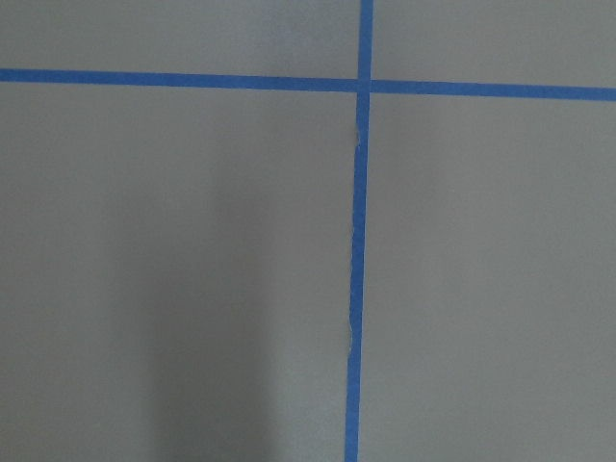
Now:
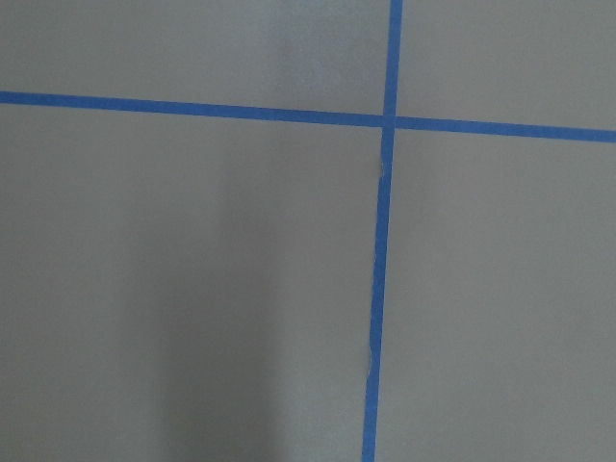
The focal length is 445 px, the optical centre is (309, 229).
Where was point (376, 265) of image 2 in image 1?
[355, 238]
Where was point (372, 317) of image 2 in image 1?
[352, 293]
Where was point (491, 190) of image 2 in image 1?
[474, 155]
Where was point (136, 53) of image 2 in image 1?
[91, 21]
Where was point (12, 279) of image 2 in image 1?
out of view
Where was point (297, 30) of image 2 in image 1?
out of view
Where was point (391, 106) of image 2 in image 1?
[365, 69]
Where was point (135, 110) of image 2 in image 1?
[93, 82]
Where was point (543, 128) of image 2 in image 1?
[527, 88]
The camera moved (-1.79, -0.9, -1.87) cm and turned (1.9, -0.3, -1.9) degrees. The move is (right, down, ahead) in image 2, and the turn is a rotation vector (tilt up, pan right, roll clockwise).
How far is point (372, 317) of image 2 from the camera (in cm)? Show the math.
Match in image 1: (352, 293)
Lens distortion: small
Corrected for the turn = (352, 293) rotated by (-1.9, 0.3, 1.9) degrees = (352, 310)
Disparity in x = 352 - 372 = -20 px
Pixels from centre = 352 - 309 = 43 px
Depth = (focal length * move right - pixels from centre * move ahead) / disparity = (445 * (-1.79) - 43 * (-1.87)) / (-20) = (-796.55 - (-80.41)) / (-20) = -716.14 / (-20) = 35.8 cm
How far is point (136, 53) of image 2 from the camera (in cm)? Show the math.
Match in image 1: (91, 21)
Lens distortion: small
Corrected for the turn = (91, 21) rotated by (-1.9, 0.3, 1.9) degrees = (104, 32)
Disparity in x = 104 - 136 = -32 px
Pixels from centre = 104 - 309 = -205 px
Depth = (focal length * move right - pixels from centre * move ahead) / disparity = (445 * (-1.79) - (-205) * (-1.87)) / (-32) = (-796.55 - 383.35) / (-32) = -1179.9 / (-32) = 36.9 cm
